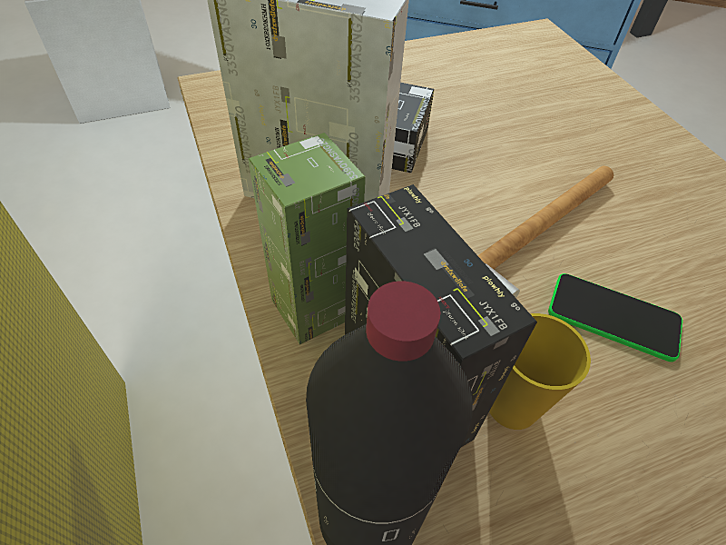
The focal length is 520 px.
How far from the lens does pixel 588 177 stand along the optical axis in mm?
716

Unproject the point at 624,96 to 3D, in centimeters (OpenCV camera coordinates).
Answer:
(45.1, -30.2, 89.2)

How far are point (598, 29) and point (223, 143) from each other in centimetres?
127.1

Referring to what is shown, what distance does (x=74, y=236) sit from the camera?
72.41 inches

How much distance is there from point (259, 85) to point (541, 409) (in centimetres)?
43.1

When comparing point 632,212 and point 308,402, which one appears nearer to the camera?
point 308,402

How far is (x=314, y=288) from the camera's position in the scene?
49.9 centimetres

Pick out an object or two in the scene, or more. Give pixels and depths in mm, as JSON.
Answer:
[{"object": "bottle", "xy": [386, 421], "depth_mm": 233}, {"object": "box", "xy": [306, 230], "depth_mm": 433}, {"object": "cup", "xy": [545, 365], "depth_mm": 496}, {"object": "phone", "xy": [617, 317], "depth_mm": 587}]

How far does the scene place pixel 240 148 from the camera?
637 millimetres

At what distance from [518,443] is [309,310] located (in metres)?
0.241

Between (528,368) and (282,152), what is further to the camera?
(528,368)

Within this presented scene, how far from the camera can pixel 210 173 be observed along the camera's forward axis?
0.727m

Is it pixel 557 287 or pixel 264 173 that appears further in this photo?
pixel 557 287

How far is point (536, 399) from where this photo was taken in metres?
0.437

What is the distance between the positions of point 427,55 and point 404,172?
334 mm

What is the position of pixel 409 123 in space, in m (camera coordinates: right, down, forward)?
(0.063, -0.202, 0.700)

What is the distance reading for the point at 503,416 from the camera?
49.4 centimetres

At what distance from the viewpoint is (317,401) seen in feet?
0.851
